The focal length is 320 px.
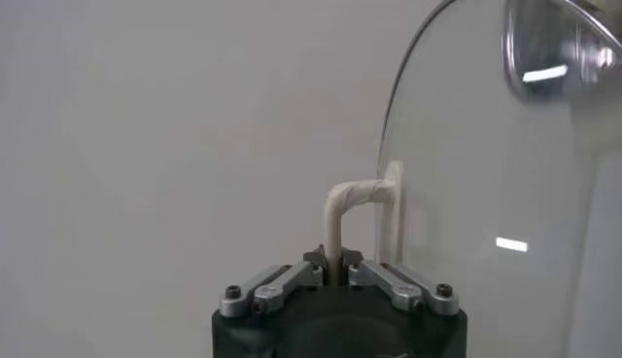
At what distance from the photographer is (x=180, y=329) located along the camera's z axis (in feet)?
1.654

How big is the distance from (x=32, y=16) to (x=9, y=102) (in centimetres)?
15.9

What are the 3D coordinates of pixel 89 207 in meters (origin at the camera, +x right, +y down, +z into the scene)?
(-0.372, 0.046, 0.530)

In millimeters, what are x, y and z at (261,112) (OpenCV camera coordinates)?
(-81, -108, 509)

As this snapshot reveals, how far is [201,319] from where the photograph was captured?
507 millimetres

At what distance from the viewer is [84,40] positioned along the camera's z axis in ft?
1.811

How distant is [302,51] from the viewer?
20.04 inches

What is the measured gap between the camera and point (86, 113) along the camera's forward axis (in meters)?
0.536

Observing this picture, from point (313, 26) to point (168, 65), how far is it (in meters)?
0.250

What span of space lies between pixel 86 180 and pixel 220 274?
279 mm

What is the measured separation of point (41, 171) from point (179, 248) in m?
0.276

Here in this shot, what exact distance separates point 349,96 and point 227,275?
1.120 ft

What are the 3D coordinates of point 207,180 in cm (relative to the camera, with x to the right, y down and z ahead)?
(-16.8, 0.0, 51.0)

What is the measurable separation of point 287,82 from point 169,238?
0.312 meters

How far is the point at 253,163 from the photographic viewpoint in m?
0.506

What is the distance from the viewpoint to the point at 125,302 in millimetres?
510

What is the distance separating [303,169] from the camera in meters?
0.503

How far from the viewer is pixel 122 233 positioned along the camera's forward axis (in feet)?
1.703
